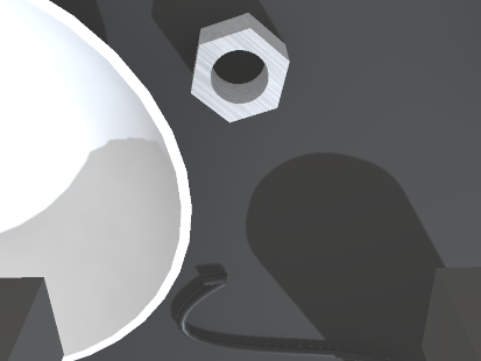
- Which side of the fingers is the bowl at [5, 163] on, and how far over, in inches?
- Around 3.0in left.
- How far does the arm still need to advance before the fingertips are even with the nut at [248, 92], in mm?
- About 75mm along the axis.
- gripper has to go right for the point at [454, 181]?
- yes
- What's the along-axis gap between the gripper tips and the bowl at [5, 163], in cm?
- 7.7cm more.
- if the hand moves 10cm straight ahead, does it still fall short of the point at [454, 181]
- no
